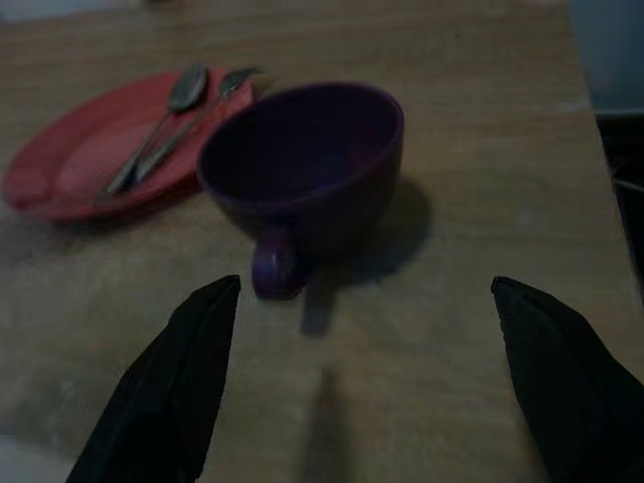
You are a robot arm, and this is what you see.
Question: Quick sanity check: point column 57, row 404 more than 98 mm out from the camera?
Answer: yes

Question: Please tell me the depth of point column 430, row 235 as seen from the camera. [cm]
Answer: 20.7 cm.

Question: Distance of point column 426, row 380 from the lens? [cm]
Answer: It's 15.5 cm away.

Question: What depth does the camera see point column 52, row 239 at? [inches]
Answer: Looks like 11.2 in.

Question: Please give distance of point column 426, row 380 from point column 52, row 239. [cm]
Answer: About 26.8 cm apart.

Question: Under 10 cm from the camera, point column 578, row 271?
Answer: no

